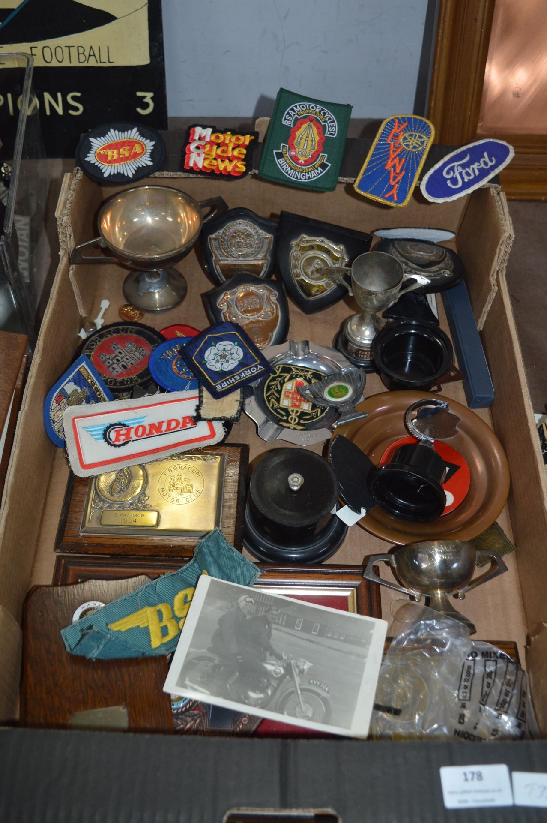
**Question:** Edge to edge, how wide is the copper plate (m)? No need to be exact. Return JSON.
**Answer:** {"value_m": 0.14}

**Question:** Let me know the depth of the black and white photograph. (Unit: m) No need to be exact. Return JSON.
**Answer:** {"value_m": 0.69}

**Question:** What's your best estimate of how long the small silver trophy cup at pixel <437, 573> is (m)? No need to be exact. Return JSON.
**Answer:** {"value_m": 0.10}

**Question:** I want to know how far the silver trophy bowl at pixel <150, 240> is from the camera. (Unit: m) No need to be exact. Return JSON.
**Answer:** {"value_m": 0.85}

**Question:** how long the black and white photograph is (m)? No need to be exact. Return JSON.
**Answer:** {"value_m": 0.13}

